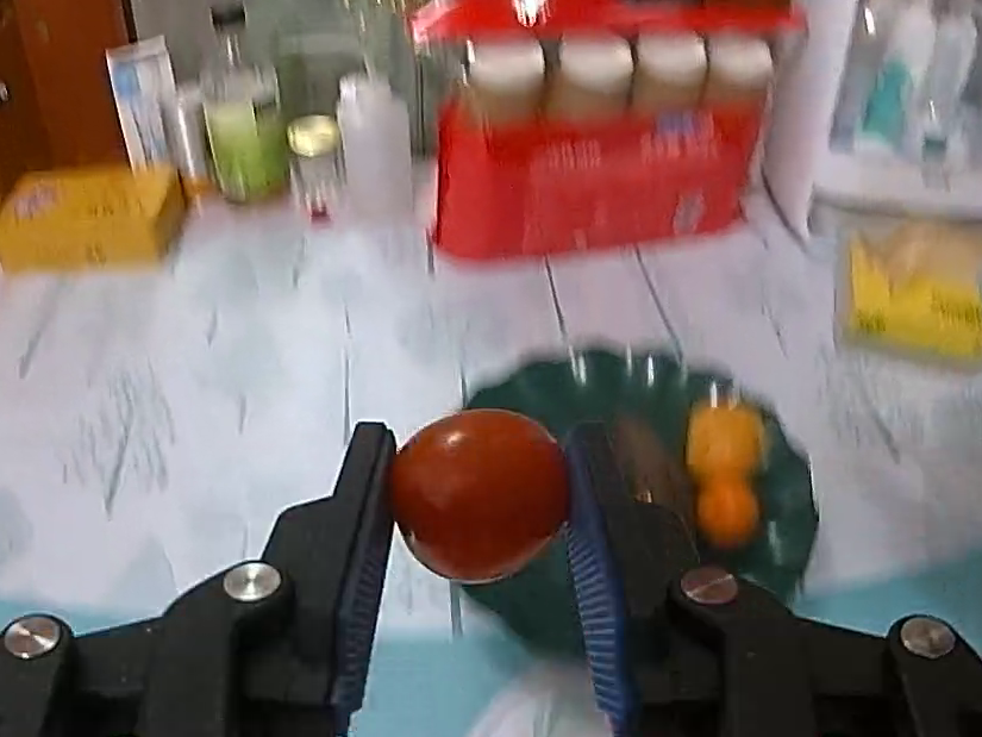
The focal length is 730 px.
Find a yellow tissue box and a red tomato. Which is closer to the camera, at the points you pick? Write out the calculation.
Yellow tissue box: pixel (64, 220), depth ≈ 59.4 cm
Red tomato: pixel (481, 494), depth ≈ 10.1 cm
Compare the depths: 10.1 < 59.4
Answer: red tomato
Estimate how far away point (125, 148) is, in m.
0.735
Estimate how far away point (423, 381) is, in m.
0.517
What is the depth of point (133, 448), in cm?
45.8
